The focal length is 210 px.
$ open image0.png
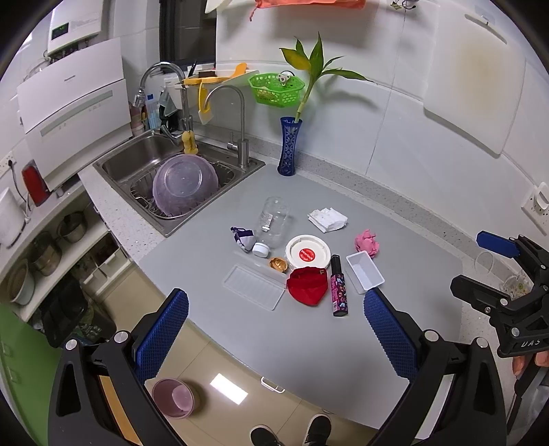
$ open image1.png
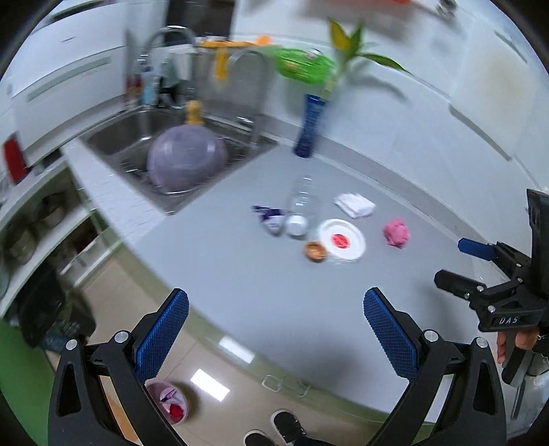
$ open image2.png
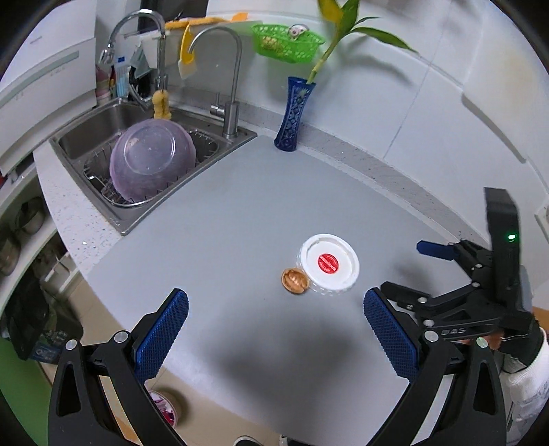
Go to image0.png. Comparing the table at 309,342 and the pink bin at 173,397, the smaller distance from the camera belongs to the table.
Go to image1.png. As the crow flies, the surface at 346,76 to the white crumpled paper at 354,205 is 35.2 cm.
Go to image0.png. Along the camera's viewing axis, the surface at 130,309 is 106.0 cm out.
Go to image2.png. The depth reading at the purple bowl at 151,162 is 33.5 cm.
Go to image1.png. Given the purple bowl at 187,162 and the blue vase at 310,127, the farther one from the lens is the blue vase.
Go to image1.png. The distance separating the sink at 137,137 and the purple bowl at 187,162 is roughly 65.2 cm.
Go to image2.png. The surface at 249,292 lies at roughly 25.9 cm from the camera.
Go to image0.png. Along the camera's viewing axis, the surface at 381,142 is 47.0 cm out.
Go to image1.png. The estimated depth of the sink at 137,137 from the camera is 77.7 cm.
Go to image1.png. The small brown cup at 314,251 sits 34.1 cm from the camera.
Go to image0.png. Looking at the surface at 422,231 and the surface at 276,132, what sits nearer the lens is the surface at 422,231.
